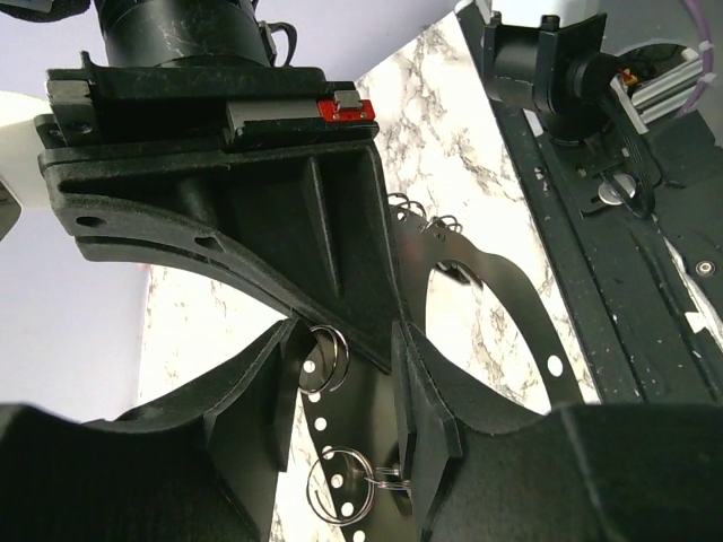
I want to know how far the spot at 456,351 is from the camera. 0.446 m
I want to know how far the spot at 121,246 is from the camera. 0.146 m
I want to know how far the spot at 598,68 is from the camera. 0.329 m
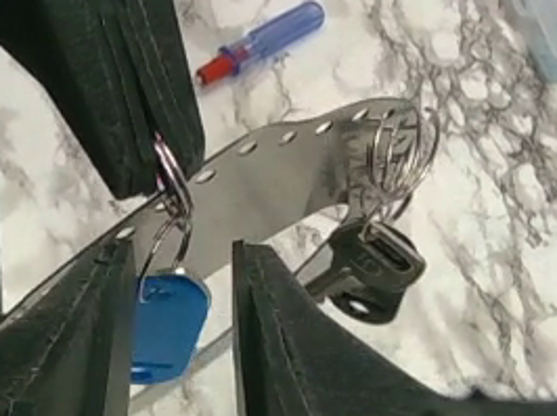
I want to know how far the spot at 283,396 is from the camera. 0.082 m
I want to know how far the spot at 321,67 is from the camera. 0.621 m
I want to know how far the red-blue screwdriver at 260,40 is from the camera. 0.603 m
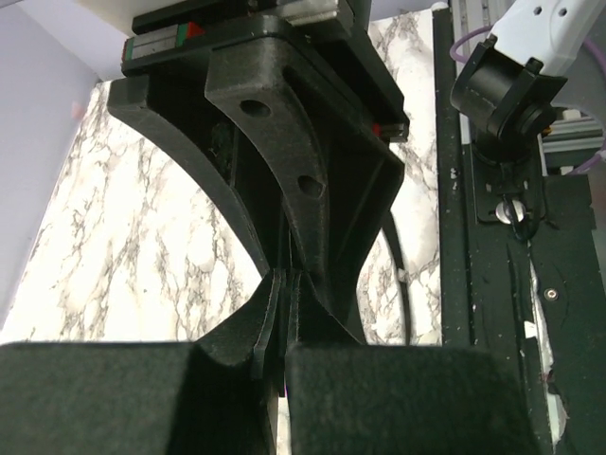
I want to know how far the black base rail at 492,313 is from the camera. 0.392 m
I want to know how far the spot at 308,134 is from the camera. 0.103 m
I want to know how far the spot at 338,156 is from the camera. 0.141 m
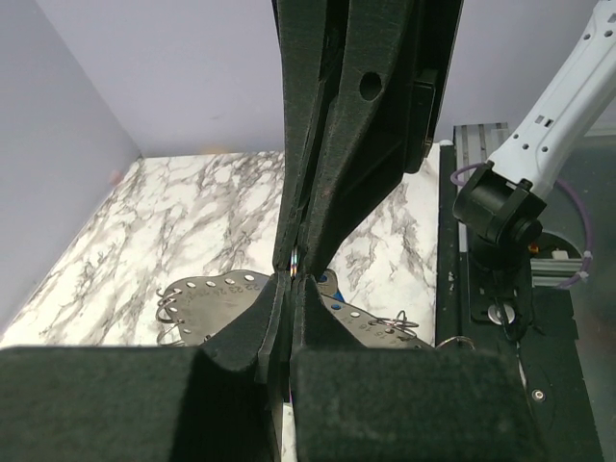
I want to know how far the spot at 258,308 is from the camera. 0.105 m
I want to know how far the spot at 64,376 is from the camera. 0.033 m
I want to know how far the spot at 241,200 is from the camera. 0.729 m
